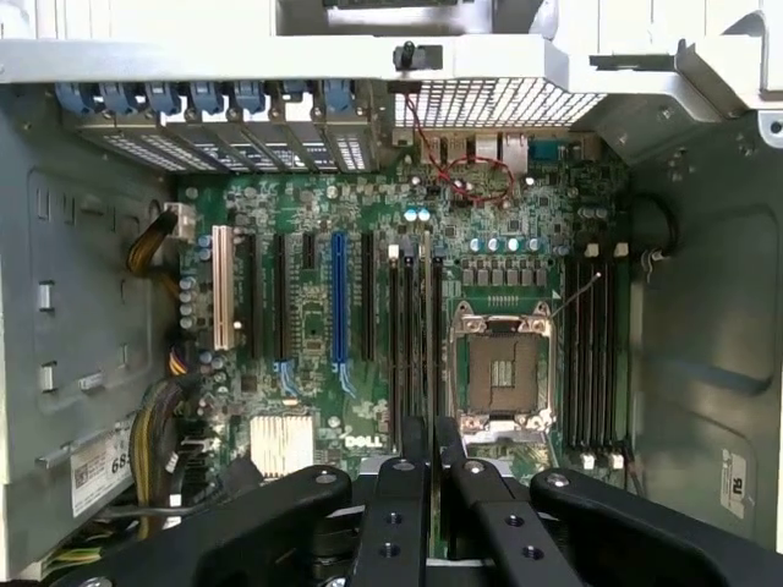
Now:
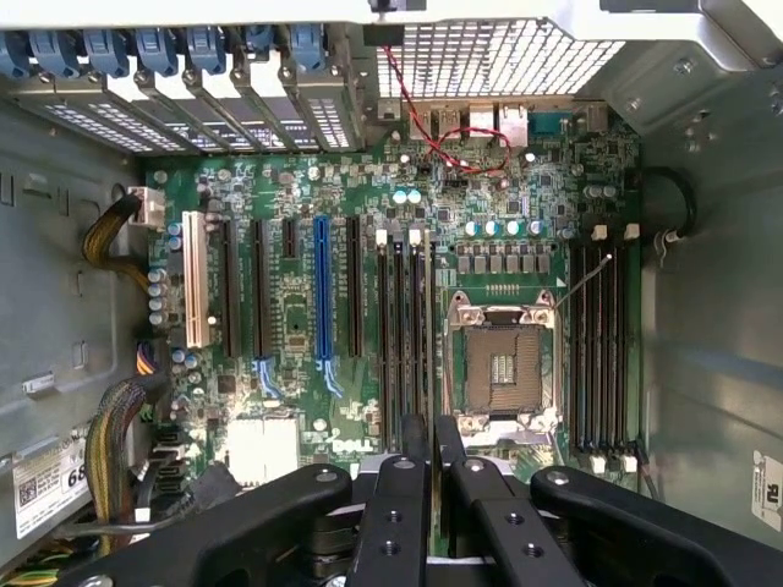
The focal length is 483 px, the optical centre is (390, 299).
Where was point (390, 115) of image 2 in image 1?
[404, 142]
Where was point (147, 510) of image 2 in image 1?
[178, 496]
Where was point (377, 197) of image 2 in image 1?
[389, 214]
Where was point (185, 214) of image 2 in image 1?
[215, 228]
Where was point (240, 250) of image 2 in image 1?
[263, 261]
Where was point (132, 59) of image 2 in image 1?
[183, 99]
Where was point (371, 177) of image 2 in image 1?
[384, 197]
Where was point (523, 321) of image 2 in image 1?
[521, 329]
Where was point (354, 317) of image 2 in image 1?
[367, 324]
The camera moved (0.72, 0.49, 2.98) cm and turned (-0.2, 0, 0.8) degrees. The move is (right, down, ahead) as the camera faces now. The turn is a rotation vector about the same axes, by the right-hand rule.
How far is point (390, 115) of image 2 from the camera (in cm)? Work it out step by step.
Match in image 1: (404, 142)
Lens distortion: small
With the camera's turn undone = (404, 142) rotated by (0.2, 0, -0.8) degrees = (402, 140)
Disparity in y = 140 - 115 = 25 px
Pixels from centre = 140 - 299 = -159 px
Depth = (focal length * move down - pixels from centre * move ahead) / disparity = (483 * 0.49 - (-159) * 2.98) / 25 = (236.67 - (-473.82)) / 25 = 710.49 / 25 = 28.4 cm
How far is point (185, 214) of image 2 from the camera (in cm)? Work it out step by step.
Match in image 1: (215, 228)
Lens distortion: small
With the camera's turn undone = (215, 228) rotated by (0.2, 0, -0.8) degrees = (214, 229)
Disparity in x = 214 - 185 = 29 px
Pixels from centre = 214 - 390 = -176 px
Depth = (focal length * move right - pixels from centre * move ahead) / disparity = (483 * 0.72 - (-176) * 2.98) / 29 = (347.76 - (-524.48)) / 29 = 872.24 / 29 = 30.1 cm
